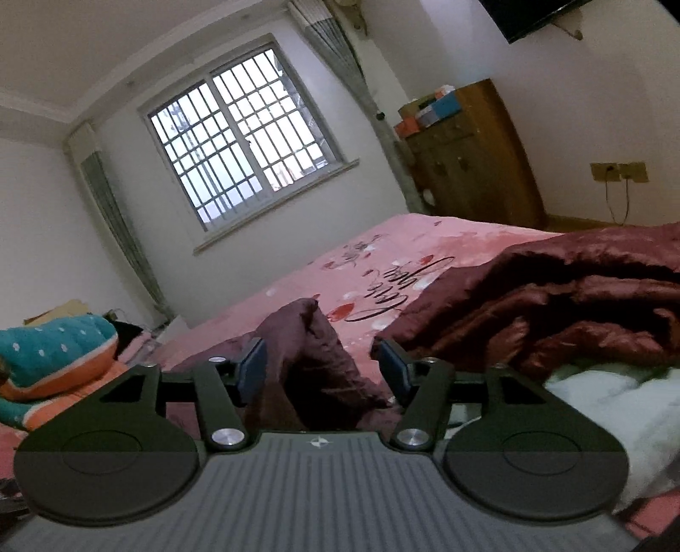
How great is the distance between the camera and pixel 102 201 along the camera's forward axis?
2.03 metres

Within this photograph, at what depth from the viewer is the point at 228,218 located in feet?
8.40

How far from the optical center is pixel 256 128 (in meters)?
2.42

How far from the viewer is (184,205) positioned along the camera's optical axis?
234.6 centimetres

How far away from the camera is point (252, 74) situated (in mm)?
2278

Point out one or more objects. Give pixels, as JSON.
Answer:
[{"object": "pink bed sheet", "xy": [382, 246]}, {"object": "dark purple padded coat", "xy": [552, 297]}]

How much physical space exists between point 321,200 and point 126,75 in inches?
78.74

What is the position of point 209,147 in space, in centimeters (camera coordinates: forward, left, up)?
(239.7, 109.4, 115.7)

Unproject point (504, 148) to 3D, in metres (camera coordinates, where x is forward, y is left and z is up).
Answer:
(1.515, -0.969, 0.767)

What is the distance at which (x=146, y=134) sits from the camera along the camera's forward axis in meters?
2.13

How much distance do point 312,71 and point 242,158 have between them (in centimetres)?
97.2

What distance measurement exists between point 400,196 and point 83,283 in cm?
261.2

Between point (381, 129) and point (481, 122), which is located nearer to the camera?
point (481, 122)

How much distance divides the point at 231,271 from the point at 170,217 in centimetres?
70.6

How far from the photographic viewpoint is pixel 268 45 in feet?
7.06

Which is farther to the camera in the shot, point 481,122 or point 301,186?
point 301,186

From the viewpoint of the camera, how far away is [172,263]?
95.05 inches
